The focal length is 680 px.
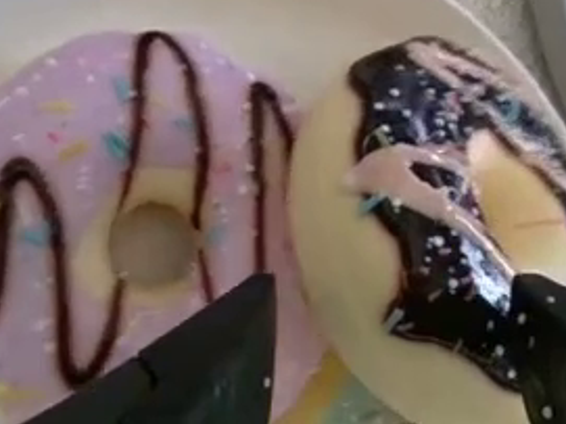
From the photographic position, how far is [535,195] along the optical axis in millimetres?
132

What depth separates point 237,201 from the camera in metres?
0.14

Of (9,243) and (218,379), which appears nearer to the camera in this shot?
(218,379)

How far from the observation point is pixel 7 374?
12.4cm

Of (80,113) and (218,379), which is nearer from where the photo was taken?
(218,379)

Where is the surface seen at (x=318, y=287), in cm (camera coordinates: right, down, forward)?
(0.6, 1.3, 11.8)

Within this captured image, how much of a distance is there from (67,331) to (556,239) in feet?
0.31

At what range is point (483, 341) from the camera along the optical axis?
106mm

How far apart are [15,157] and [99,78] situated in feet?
0.07

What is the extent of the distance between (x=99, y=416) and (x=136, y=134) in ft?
0.26

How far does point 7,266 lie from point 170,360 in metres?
0.06

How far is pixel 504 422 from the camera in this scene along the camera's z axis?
11.2cm

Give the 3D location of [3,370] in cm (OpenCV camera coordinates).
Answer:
(-5.0, 2.8, 12.3)

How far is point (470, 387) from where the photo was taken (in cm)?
10.9

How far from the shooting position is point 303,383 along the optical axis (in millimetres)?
133

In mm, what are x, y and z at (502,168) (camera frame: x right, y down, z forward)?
(43, -9, 130)

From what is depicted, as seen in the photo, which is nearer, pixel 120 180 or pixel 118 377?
pixel 118 377

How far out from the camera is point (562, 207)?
0.13m

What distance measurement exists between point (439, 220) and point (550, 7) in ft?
0.39

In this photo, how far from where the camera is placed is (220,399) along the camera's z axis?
0.07 meters

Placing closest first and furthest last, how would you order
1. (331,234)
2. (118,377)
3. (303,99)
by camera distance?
(118,377) → (331,234) → (303,99)

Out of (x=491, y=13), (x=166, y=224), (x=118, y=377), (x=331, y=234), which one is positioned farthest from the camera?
(x=491, y=13)

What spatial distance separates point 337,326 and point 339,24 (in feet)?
0.29
